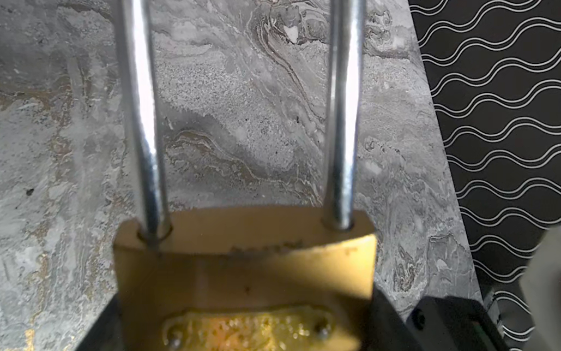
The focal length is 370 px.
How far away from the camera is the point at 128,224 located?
83 mm

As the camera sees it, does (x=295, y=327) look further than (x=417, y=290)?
No

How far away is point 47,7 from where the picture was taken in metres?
0.21

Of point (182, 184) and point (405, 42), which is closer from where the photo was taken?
point (182, 184)

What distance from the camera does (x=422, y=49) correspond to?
62.5cm

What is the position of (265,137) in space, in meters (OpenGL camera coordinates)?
(-0.015, 0.034, -0.330)

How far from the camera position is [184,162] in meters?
0.27

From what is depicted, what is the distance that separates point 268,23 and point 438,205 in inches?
14.13

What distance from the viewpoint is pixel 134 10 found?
64mm

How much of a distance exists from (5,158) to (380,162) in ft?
1.25

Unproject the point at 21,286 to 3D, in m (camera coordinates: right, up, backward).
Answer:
(-0.140, -0.055, -0.200)

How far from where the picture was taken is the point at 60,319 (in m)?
0.21

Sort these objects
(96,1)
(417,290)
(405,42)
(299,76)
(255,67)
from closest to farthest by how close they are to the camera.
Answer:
(96,1), (255,67), (299,76), (417,290), (405,42)

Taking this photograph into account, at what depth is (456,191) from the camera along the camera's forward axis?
25.61 inches

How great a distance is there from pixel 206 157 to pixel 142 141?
0.21 metres

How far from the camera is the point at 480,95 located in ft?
1.91

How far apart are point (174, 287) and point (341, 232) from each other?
0.122 ft

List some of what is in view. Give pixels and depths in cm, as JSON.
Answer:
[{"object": "shackle", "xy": [142, 82], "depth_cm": 7.0}, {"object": "padlock", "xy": [244, 296], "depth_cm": 8.2}]
